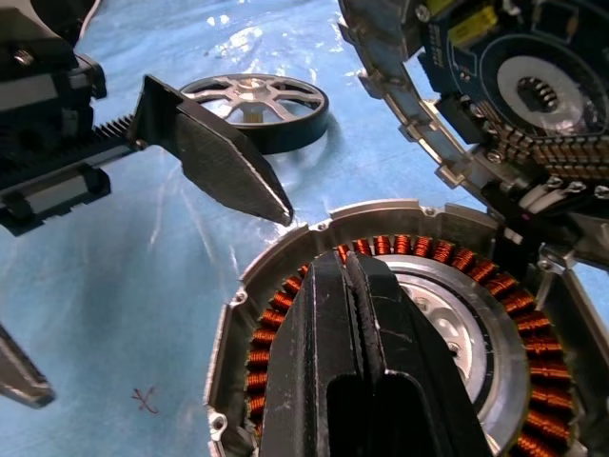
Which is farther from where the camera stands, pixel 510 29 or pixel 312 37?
pixel 312 37

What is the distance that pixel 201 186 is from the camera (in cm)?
13.6

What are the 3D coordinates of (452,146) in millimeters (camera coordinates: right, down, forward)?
(44, -25, 109)

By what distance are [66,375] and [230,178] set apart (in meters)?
0.100

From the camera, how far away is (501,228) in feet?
0.364

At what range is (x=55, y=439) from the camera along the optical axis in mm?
125

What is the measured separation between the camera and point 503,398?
0.299ft

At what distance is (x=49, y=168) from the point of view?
4.78 inches

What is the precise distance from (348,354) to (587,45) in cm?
6.4

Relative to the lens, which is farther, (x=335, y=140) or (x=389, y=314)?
(x=335, y=140)

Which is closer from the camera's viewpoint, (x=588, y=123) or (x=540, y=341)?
(x=588, y=123)

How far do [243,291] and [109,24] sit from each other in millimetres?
532

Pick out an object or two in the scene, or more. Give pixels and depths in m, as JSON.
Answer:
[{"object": "spoked rotor", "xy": [256, 104], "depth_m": 0.211}]

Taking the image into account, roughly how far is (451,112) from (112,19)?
0.566 metres

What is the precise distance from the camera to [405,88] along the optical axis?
0.105 m

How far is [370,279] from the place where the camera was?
8.2cm

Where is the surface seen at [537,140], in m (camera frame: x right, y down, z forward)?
(0.054, -0.021, 0.085)

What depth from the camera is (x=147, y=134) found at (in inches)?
5.43
